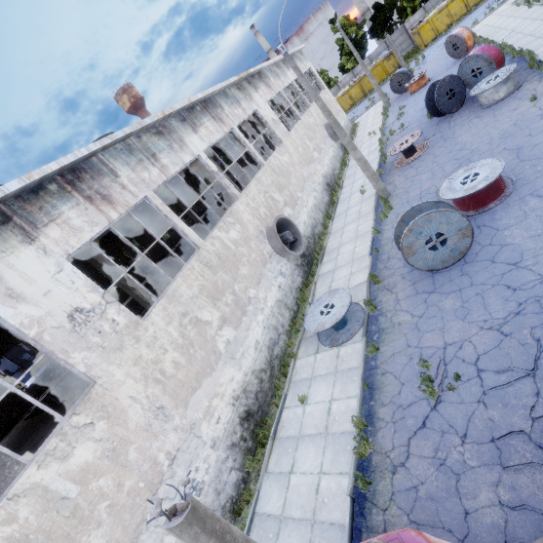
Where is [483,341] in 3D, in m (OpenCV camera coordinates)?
(5.05, 1.67, 7.52)

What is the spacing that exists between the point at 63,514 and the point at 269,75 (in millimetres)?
26614

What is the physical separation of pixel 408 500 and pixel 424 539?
3.97m

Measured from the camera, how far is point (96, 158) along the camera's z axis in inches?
394

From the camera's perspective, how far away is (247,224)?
14.4m

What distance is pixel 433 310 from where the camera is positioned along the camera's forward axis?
9.21 m

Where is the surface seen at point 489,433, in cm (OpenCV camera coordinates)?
(424, 314, 613)

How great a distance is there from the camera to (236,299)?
39.4 ft

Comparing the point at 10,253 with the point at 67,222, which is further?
the point at 67,222

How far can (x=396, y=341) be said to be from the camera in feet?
30.6

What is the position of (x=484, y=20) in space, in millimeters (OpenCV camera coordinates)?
(20173, -23825, 29749)

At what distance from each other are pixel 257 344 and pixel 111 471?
600cm

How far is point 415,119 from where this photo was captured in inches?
899

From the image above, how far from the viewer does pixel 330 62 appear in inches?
2966

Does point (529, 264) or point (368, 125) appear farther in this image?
point (368, 125)

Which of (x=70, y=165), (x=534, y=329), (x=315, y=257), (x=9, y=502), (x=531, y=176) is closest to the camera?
(x=9, y=502)

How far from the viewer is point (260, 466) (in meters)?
9.47

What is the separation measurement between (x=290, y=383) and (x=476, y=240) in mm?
7850

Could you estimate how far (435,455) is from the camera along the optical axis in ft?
21.3

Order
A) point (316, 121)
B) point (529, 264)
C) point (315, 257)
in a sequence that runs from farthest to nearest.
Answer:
point (316, 121), point (315, 257), point (529, 264)

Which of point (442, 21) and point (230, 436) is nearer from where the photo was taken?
point (230, 436)

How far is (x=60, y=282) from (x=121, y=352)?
2.35 m

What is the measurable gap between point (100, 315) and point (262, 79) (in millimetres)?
20953
